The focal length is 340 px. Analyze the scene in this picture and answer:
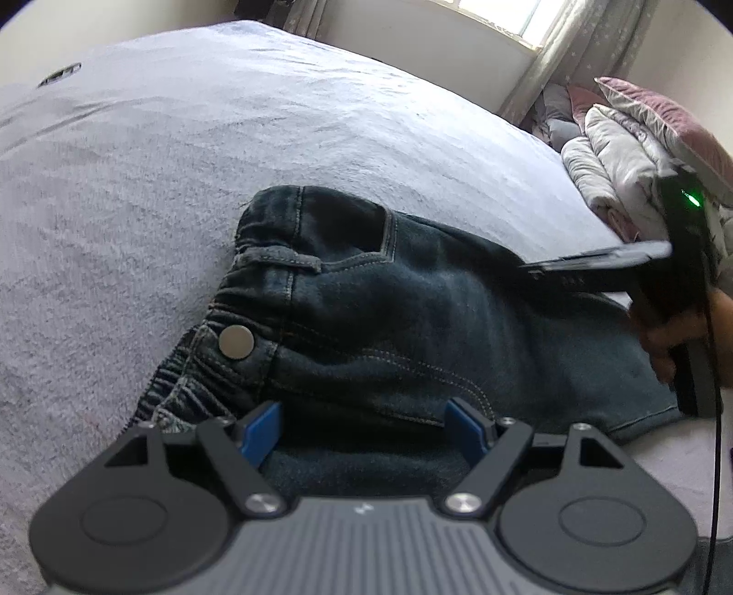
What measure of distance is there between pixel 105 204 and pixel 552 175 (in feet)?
3.083

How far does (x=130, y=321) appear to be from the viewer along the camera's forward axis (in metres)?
0.148

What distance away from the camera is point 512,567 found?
0.041 metres

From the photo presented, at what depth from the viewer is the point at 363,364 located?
0.160 m

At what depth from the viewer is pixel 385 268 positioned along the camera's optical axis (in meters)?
0.191

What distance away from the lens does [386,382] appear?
16.2 centimetres

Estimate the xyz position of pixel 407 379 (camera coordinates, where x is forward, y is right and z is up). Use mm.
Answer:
(169, 22, -29)

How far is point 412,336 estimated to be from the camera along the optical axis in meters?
0.180

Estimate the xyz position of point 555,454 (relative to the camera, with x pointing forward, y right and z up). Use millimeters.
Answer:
(80, 54, -37)

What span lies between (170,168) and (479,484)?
0.986 ft

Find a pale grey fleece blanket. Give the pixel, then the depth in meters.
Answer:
(228, 151), 0.276 meters

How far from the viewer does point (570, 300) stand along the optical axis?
290mm

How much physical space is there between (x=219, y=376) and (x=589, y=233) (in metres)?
0.674

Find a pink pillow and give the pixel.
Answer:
(675, 120)

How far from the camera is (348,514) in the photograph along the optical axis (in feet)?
0.187

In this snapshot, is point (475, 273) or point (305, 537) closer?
point (305, 537)

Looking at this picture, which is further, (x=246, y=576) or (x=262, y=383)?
(x=262, y=383)

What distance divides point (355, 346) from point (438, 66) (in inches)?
88.95

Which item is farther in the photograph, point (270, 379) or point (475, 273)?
point (475, 273)
